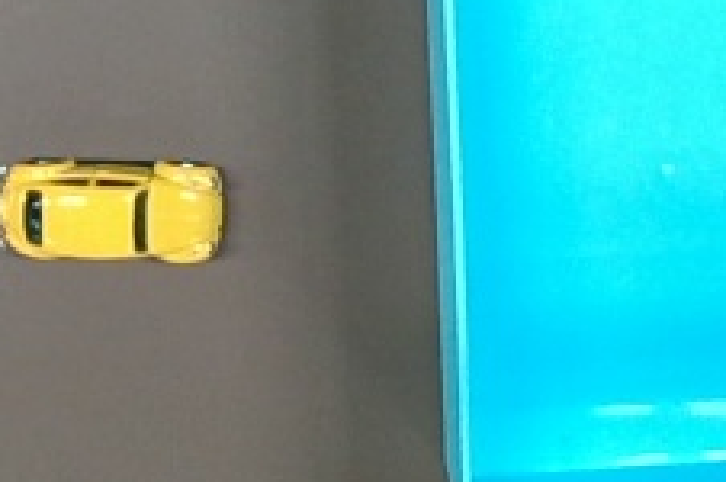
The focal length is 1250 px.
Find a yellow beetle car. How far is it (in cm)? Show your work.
Position in the image: (59, 207)
Edge pixels: (106, 257), (108, 160)
Span in pixels = √((108 − 106)² + (257 − 160)²) = 97 px
Actual span ≈ 4.5 cm
Distance = focal length × actual span / span in pixels = 1250 × 4.5 / 97 = 58.0 cm
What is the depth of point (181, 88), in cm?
59.7
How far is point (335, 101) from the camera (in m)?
0.597
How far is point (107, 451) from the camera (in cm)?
62.3
